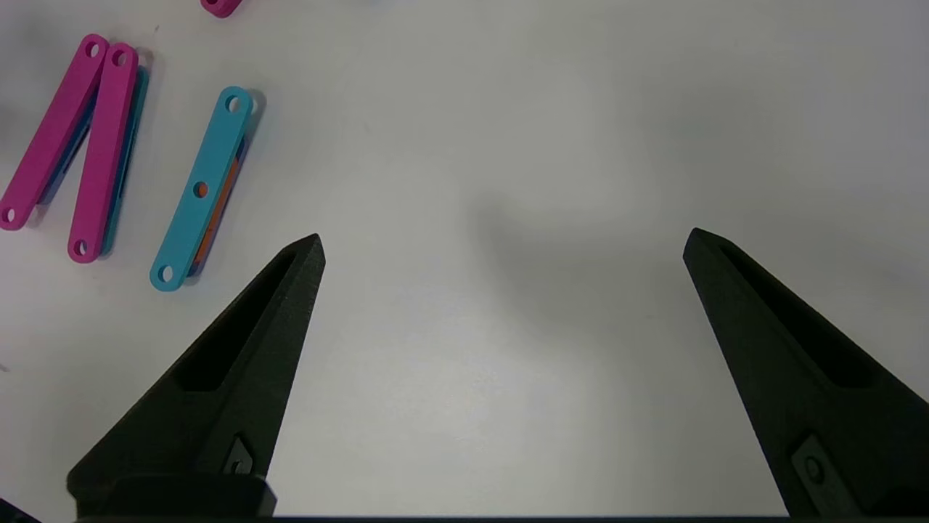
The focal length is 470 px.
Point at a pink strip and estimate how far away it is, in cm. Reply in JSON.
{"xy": [30, 180], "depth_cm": 27.9}
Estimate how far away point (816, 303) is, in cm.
20.6
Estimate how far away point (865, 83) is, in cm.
20.7
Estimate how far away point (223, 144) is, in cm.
25.5
